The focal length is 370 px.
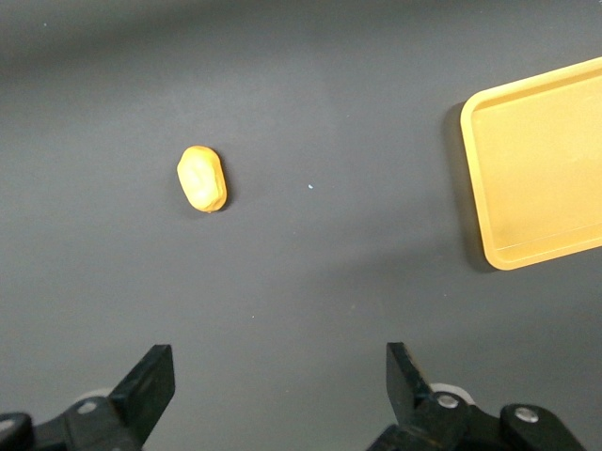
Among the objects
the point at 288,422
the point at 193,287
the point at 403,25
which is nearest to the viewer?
the point at 403,25

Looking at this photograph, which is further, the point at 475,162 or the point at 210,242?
the point at 210,242

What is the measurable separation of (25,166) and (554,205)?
787mm

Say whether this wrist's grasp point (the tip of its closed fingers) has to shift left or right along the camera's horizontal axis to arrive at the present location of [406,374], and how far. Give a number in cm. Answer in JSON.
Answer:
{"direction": "right", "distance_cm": 4.5}

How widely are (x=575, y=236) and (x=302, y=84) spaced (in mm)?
466

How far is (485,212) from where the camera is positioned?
521 millimetres

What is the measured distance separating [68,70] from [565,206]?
75.0cm

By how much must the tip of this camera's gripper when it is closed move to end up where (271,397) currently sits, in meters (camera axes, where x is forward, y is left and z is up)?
(0.440, 0.044, -0.219)

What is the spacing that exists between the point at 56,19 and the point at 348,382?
0.690 meters

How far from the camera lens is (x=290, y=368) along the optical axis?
0.595 m

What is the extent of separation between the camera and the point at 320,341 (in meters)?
0.587

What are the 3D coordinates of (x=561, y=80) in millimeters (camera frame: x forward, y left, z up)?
(494, -351, 204)

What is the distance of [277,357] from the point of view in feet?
1.941

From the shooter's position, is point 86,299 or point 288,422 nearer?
point 86,299

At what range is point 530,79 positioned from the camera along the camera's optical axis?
19.14 inches

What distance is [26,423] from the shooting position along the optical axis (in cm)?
9.8

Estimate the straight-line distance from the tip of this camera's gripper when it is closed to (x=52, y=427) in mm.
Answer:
87

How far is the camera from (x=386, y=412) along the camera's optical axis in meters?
0.611

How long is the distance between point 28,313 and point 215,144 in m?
0.405

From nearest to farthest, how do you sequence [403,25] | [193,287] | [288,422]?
[403,25] < [193,287] < [288,422]

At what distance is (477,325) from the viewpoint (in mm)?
584

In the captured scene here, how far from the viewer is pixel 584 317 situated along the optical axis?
58.2 cm

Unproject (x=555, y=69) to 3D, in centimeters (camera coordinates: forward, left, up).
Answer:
(51.2, -35.7, 22.7)

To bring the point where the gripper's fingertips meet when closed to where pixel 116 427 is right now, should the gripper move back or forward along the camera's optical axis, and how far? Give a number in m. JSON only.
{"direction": "back", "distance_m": 0.073}

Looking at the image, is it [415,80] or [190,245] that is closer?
[415,80]

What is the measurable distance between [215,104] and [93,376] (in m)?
0.481

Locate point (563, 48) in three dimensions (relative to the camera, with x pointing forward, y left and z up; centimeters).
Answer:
(50.7, -36.5, 25.4)
